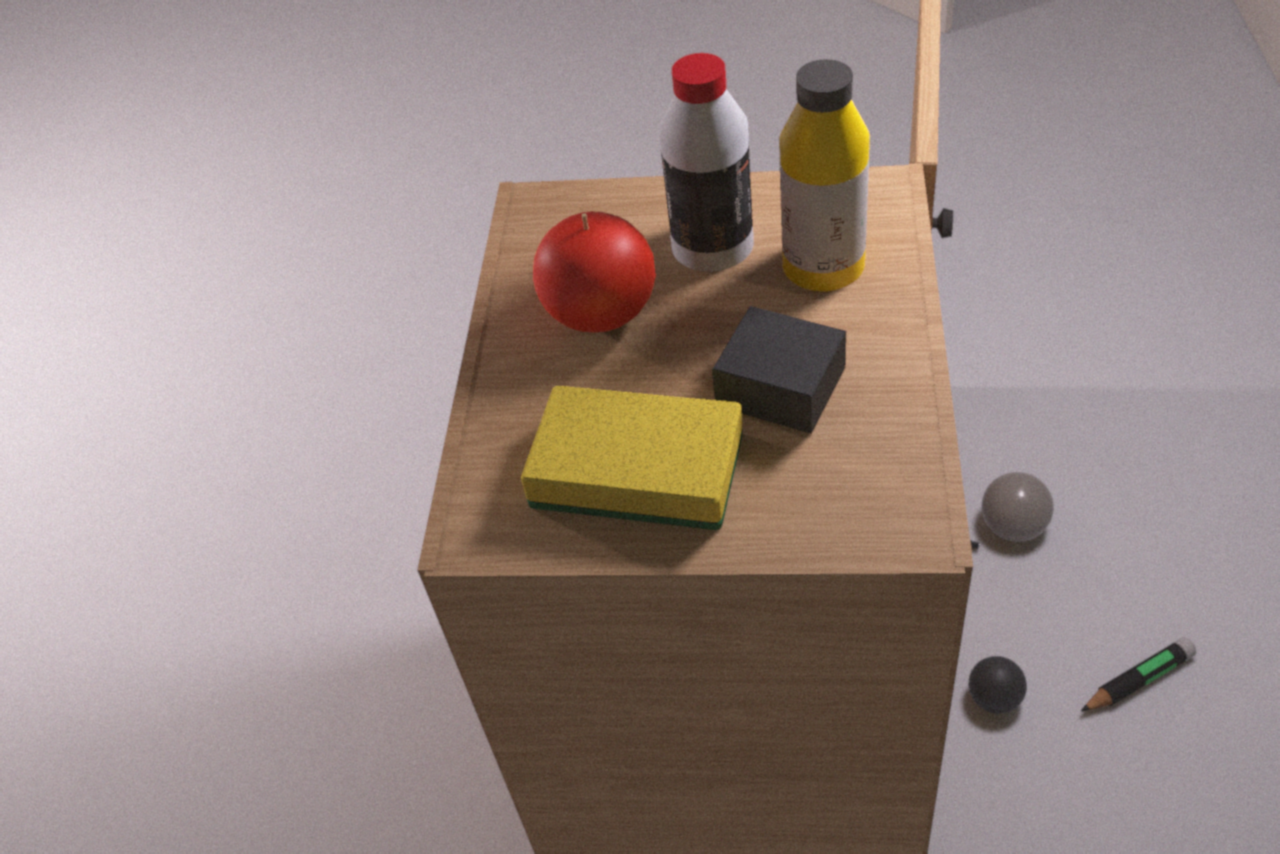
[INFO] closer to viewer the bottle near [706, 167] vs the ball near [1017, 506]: bottle
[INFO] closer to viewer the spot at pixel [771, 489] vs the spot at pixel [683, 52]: spot at pixel [771, 489]
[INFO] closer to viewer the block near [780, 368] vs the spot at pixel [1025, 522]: block near [780, 368]
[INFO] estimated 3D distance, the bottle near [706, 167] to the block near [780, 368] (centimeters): 13
